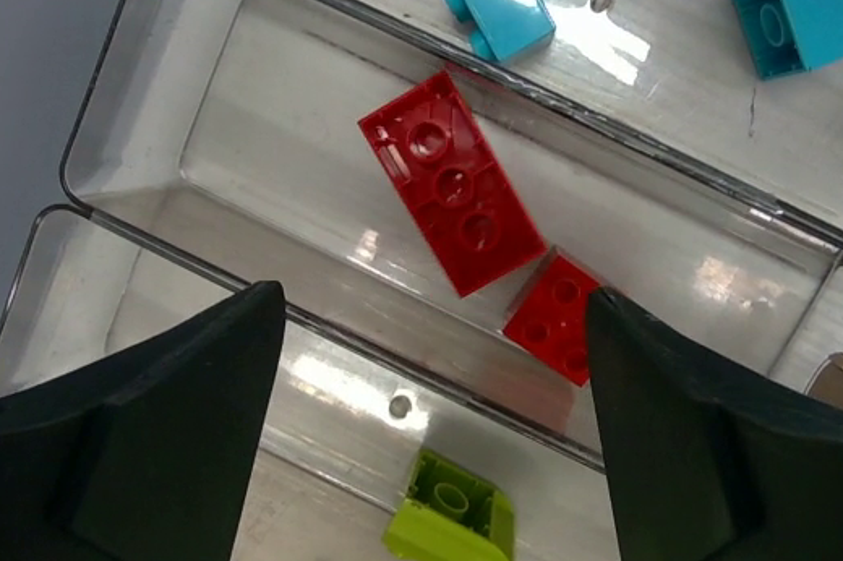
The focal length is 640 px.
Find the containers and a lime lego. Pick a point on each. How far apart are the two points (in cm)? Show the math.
Containers: at (135, 54), depth ~ 21.1 cm
Lime lego: at (459, 524), depth ~ 20.2 cm
Offset in the image plane ~ 18.8 cm
Depth offset = 21.1 - 20.2 = 0.9 cm
Straight-line distance = sqrt(offset in the image plane**2 + depth offset**2) = sqrt(18.8**2 + 0.9**2) = 18.8 cm
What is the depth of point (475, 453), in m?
0.232
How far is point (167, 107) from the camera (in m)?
0.224
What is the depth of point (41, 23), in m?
0.222
